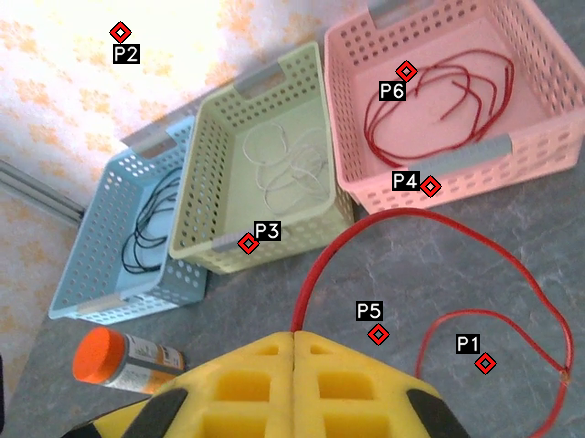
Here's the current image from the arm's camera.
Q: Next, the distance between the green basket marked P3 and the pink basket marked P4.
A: 18.8 centimetres
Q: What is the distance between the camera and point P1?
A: 28.1 centimetres
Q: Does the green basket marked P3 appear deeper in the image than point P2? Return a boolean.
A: false
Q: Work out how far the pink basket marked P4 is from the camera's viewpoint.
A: 33.6 centimetres
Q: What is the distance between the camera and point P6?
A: 49.0 centimetres
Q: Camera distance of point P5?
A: 33.3 centimetres
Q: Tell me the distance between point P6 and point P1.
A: 37.9 centimetres
